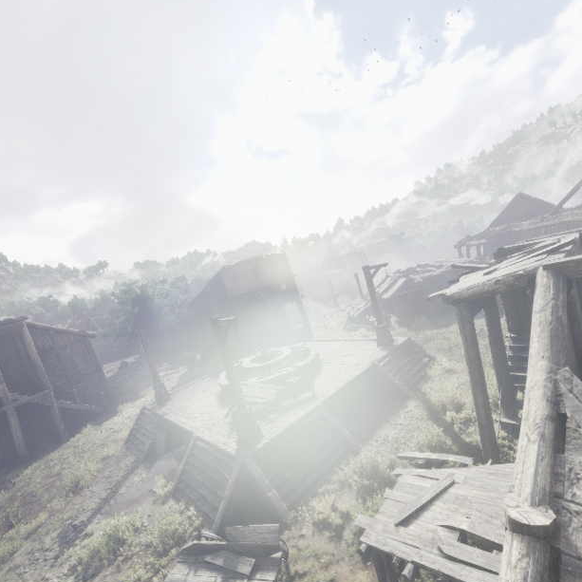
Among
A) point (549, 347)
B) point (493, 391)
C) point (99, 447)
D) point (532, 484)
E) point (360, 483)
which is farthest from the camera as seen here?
point (99, 447)

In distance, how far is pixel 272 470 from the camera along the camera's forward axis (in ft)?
33.6

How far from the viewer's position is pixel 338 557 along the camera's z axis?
7.62 metres

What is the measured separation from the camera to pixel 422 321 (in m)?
25.1

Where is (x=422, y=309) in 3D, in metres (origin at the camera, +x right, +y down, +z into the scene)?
(12.52, 1.78, 29.28)

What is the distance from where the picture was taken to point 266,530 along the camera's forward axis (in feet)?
24.9

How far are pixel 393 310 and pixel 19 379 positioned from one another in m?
31.2

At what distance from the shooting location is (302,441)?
37.0ft

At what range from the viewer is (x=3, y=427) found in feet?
66.7

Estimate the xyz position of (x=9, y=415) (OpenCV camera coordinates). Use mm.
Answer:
(-18106, 8020, 19154)

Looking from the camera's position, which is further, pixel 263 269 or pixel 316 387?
pixel 263 269

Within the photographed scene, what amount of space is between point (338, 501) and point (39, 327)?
85.1 feet

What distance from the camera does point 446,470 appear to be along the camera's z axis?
7.54 m

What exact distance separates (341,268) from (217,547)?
71567 millimetres

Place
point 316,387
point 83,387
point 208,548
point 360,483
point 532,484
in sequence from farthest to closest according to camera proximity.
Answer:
1. point 83,387
2. point 316,387
3. point 360,483
4. point 208,548
5. point 532,484

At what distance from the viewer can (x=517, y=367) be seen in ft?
37.1

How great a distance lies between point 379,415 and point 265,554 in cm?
773

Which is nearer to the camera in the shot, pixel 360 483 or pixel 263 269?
pixel 360 483

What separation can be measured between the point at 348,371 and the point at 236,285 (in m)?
18.8

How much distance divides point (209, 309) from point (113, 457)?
25.1 metres

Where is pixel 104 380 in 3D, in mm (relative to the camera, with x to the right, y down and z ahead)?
(-16770, 8089, 27038)

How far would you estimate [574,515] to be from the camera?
4001mm

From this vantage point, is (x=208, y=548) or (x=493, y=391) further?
(x=493, y=391)
